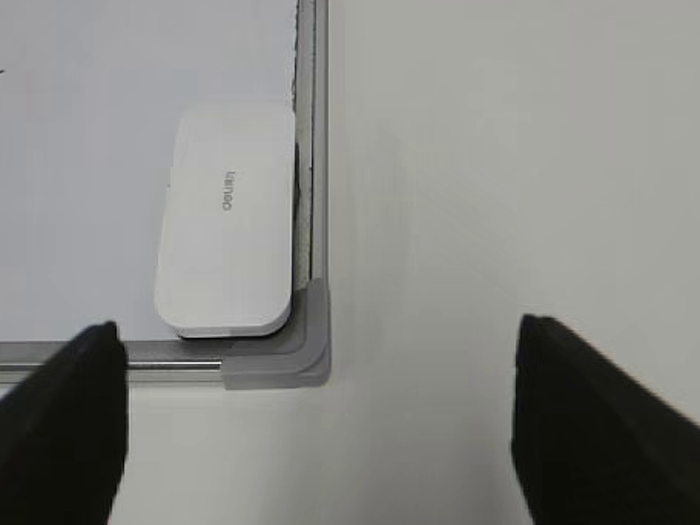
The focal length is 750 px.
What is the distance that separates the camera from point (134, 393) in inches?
13.15

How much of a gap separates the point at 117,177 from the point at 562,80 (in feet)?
0.829

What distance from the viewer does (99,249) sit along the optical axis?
1.208ft

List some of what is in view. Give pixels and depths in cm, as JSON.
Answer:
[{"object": "white table", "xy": [551, 149], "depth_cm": 40.3}]

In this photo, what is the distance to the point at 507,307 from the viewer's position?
1.163ft

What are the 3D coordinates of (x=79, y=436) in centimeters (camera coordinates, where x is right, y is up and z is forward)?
(-3.5, -2.2, 9.7)

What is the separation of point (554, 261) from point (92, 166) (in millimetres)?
242

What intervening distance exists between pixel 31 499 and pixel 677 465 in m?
0.069

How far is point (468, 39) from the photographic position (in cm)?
44.6

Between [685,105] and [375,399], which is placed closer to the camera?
[375,399]

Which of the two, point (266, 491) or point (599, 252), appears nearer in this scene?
point (266, 491)

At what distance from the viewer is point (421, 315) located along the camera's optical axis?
35.3cm

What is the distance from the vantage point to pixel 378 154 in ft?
1.318

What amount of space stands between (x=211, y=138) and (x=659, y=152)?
0.234m

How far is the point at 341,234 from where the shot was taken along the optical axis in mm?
376

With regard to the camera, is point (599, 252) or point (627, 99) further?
point (627, 99)

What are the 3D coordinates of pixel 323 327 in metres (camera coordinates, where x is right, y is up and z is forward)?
(-0.012, -0.029, 0.338)

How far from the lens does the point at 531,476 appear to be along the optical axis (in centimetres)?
11.6
